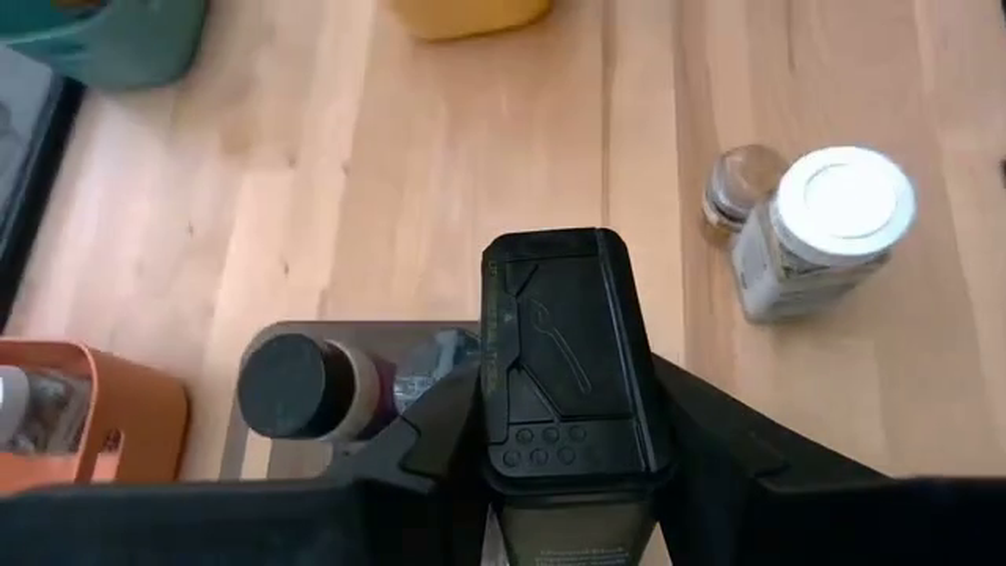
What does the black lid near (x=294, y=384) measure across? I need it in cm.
~4.9 centimetres
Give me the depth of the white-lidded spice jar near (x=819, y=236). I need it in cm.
~18.7 centimetres
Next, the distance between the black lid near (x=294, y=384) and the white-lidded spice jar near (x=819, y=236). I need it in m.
~0.215 metres
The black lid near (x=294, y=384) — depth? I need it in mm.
~213 millimetres
